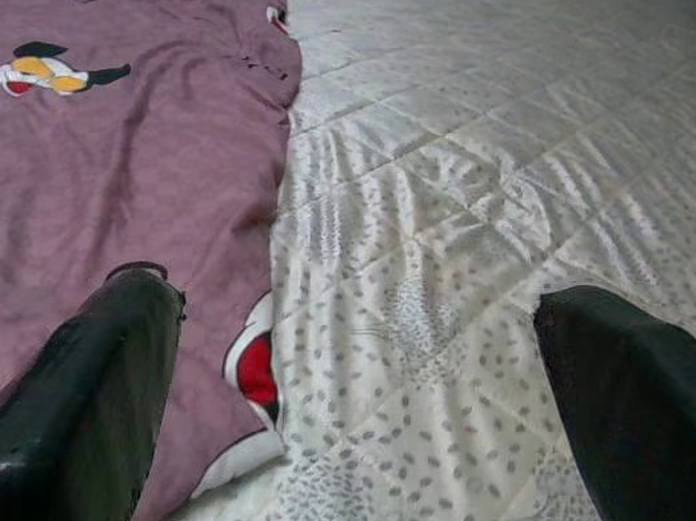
What is the depth value of the spot at pixel column 26, row 336, in cm? Just the number.
26.5
Say the depth of the spot at pixel column 52, row 63. In cm, please. Just the number.
58.8
does the spot at pixel column 640, row 189 exceed 35 cm in distance from the camera
True or false?
true
distance camera the spot at pixel column 515, row 283
In cm, please. Just the number.
47.5
Compute the depth of the spot at pixel column 478, row 165 in camera coordinates. In cm, please. Just the number.
61.1
Along the viewing direction, how far away is the spot at pixel column 134, row 104, in cm? Just the number.
54.5
How far does the camera sit from the spot at pixel column 676, row 256, in cm? Just the number.
54.6
Measure how far the spot at pixel column 478, row 165 and the spot at pixel column 515, row 283 are from each other. In cm, please. Just the number.
18.4
